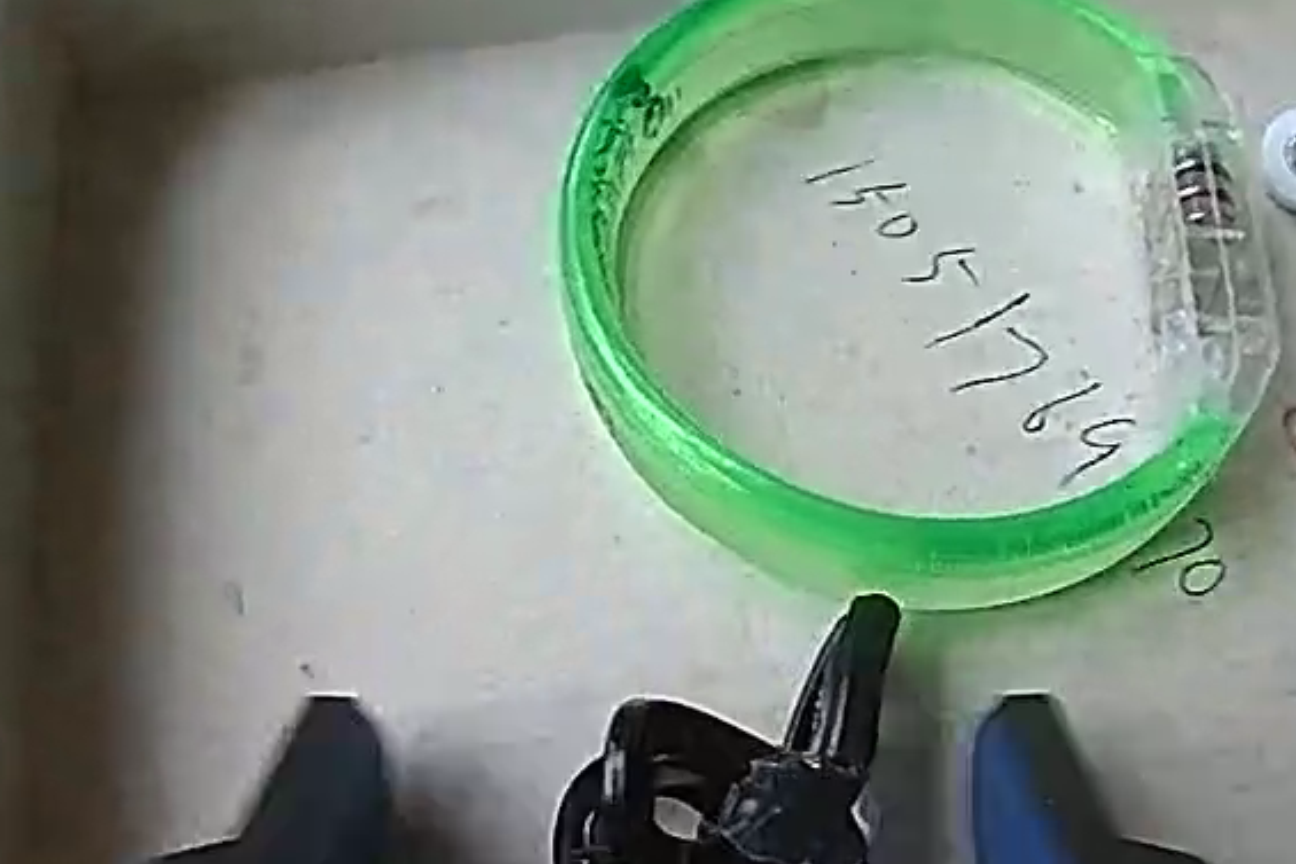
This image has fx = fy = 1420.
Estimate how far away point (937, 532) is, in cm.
12.5
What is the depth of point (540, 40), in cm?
16.9
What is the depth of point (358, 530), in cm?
14.1
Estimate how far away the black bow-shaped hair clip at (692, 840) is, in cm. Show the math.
True span ≈ 2.7 cm
Endpoints: (553, 838), (867, 844)
Apparent span = √((867 - 553)² + (844 - 838)²) = 314 px
Depth = focal length · true span / apparent span = 1420 · 2.7 / 314 = 12.2 cm
